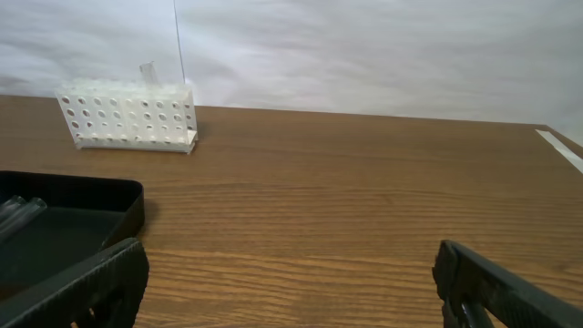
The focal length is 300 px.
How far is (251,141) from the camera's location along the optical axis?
0.506m

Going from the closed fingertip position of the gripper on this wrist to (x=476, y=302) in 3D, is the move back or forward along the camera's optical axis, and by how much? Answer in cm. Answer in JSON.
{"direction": "back", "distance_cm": 2.2}

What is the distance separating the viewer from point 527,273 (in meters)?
0.306

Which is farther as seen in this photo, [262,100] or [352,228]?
[262,100]

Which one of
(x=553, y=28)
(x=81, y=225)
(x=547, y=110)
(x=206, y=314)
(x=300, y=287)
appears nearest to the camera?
(x=206, y=314)

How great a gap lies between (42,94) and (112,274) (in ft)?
2.389

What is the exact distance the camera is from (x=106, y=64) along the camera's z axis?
22.75 inches

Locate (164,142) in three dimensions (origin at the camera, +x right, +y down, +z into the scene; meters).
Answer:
(-0.194, -0.037, 0.458)

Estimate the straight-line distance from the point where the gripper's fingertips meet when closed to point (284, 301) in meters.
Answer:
0.189

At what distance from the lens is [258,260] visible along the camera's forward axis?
0.994ft

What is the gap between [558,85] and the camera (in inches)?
22.57

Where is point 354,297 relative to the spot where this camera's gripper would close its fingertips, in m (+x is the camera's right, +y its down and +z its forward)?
(0.059, 0.090, 0.174)

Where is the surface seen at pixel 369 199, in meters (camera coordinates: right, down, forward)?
(0.105, 0.043, 0.396)

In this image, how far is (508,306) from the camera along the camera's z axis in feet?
0.219

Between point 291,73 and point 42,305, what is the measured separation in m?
0.565

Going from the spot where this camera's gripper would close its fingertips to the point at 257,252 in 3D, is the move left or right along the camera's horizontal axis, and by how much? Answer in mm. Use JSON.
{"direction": "left", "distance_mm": 35}

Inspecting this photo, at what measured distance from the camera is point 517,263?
0.317m

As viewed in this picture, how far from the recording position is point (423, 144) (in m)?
0.533

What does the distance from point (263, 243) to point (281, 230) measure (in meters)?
0.028

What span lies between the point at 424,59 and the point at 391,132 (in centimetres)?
15.1

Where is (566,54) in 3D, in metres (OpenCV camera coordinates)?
(0.505, -0.206, 0.543)

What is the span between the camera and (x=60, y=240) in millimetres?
307

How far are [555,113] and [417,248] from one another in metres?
0.525

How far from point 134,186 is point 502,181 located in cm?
50.4

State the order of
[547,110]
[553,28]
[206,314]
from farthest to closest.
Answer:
[547,110] > [553,28] > [206,314]

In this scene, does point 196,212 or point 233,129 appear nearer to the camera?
point 196,212

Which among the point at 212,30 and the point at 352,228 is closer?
the point at 352,228
